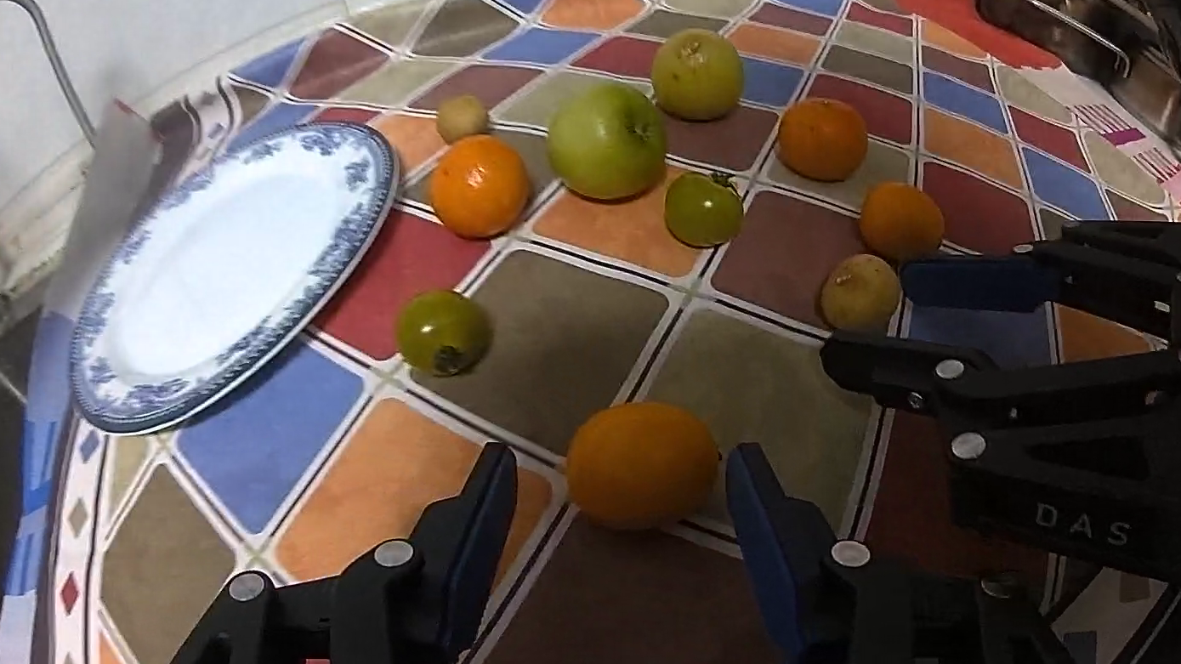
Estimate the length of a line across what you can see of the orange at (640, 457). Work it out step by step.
Actual size: about 3.1 cm
Opposite edges: (637, 402), (644, 530)
Apparent size = sqrt((644 - 637)^2 + (530 - 402)^2) = 128 px
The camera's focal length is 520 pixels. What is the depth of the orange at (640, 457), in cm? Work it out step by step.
Depth = focal length * actual size / apparent size = 520 * 3.1 / 128 = 12.6 cm
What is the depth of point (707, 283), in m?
0.187
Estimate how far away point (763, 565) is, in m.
0.081
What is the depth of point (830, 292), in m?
0.163
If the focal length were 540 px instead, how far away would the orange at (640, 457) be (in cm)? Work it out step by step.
Depth = focal length * actual size / apparent size = 540 * 3.1 / 128 = 13.1 cm
